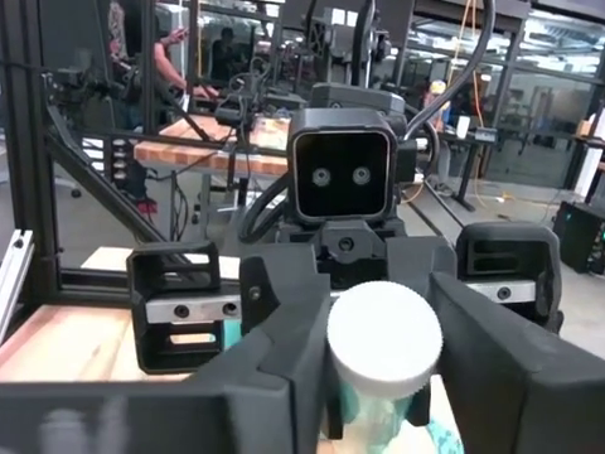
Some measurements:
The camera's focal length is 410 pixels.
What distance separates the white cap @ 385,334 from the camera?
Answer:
Its depth is about 89 mm.
